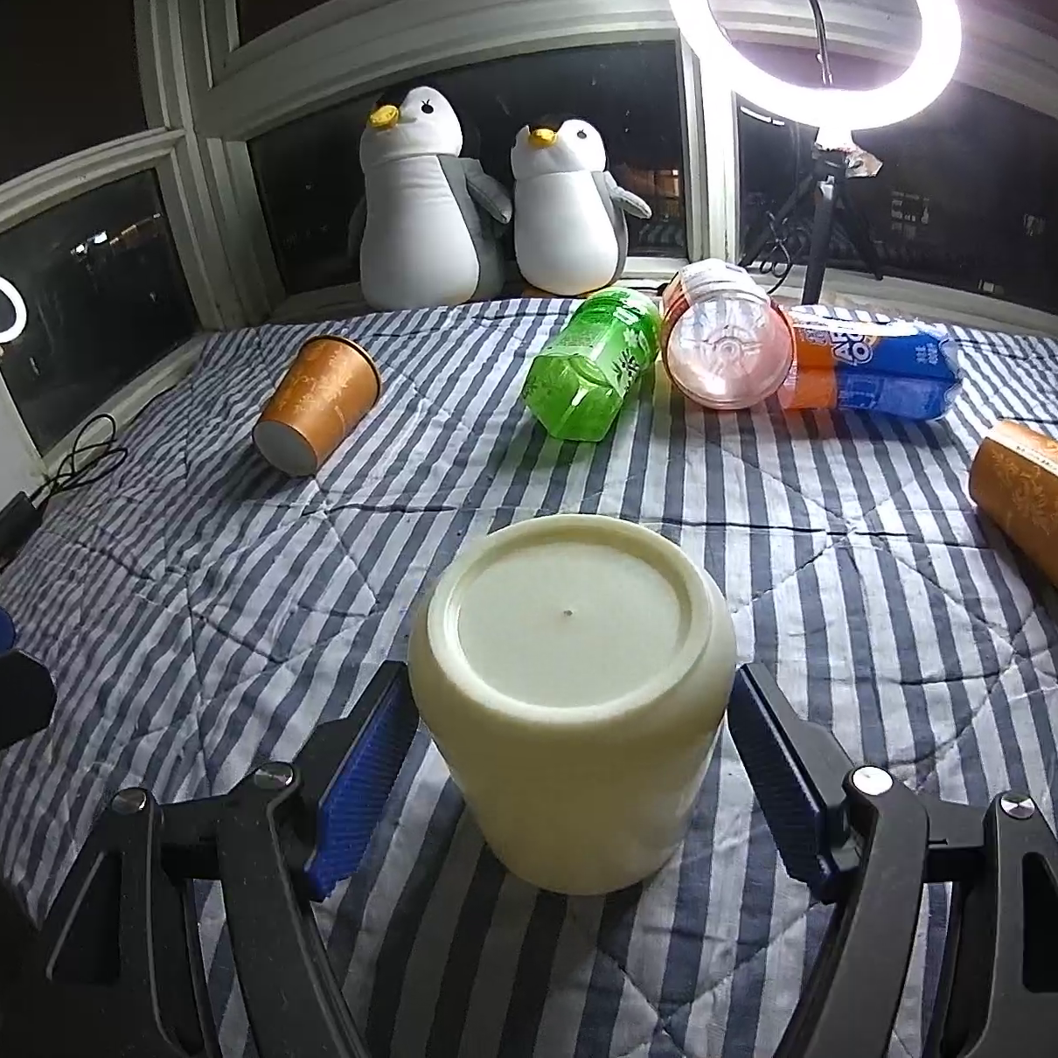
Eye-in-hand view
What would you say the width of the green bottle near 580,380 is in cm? Approximately 5.5 centimetres.
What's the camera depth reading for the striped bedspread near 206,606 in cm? The striped bedspread near 206,606 sits about 25.4 centimetres away.
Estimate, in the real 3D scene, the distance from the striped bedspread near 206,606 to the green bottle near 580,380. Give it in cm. ~25.3 centimetres
